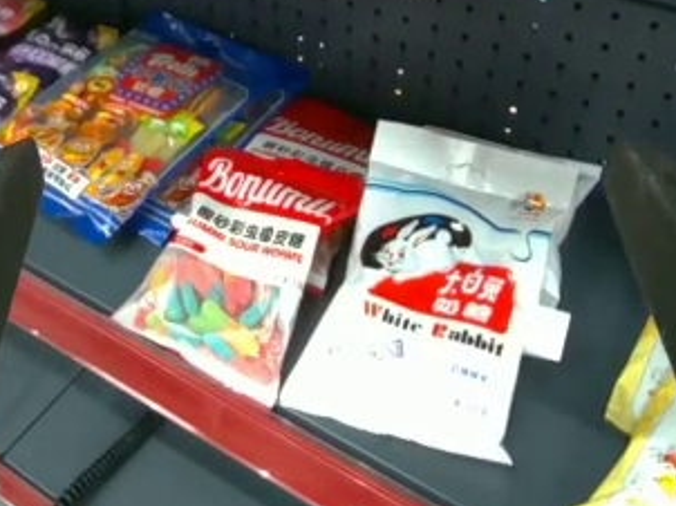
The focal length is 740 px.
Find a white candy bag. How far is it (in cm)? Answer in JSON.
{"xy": [433, 321], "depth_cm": 46.1}
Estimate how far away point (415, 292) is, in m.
0.471
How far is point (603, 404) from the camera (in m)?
0.458
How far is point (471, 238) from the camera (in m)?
0.490
